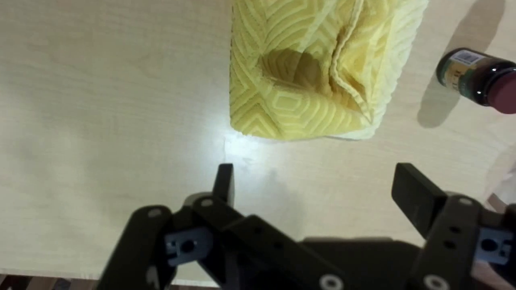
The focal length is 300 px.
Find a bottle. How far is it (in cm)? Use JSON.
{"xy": [475, 73], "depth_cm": 29.5}
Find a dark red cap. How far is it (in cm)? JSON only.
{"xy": [502, 92], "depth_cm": 27.3}
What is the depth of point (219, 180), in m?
0.135
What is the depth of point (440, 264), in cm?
7.5
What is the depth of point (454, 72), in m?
0.320
